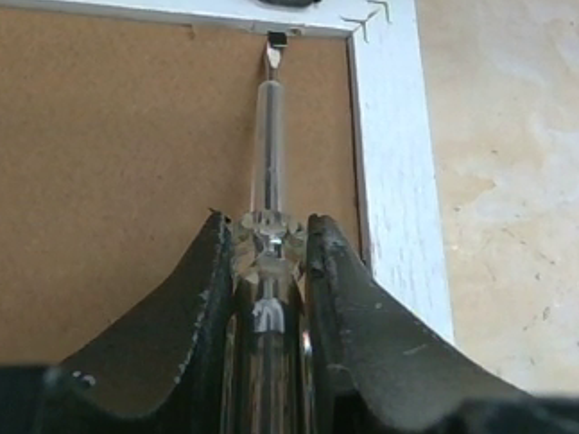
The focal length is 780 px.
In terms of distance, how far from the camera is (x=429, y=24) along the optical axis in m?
0.226

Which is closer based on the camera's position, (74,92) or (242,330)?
(242,330)

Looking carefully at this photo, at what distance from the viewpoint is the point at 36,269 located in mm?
158

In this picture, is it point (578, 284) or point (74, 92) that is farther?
point (578, 284)

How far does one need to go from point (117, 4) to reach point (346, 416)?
132 mm

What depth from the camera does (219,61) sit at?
18.1 centimetres

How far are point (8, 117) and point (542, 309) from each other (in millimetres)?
139

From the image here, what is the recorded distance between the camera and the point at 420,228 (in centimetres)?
17.6

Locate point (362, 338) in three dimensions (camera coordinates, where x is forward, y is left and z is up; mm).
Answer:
(94, -9, -14)

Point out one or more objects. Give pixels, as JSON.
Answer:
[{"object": "clear-handled screwdriver", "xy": [266, 137]}]

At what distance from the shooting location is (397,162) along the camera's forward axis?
0.180 m

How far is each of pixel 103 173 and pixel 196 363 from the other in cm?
9.0

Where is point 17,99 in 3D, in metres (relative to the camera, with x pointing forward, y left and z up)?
(0.167, 0.060, 0.026)

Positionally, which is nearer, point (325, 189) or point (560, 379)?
point (325, 189)

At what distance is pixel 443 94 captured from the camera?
21.9 centimetres

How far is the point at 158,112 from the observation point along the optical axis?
174 mm

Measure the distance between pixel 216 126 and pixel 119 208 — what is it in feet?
0.096

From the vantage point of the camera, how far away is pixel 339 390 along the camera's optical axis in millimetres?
78
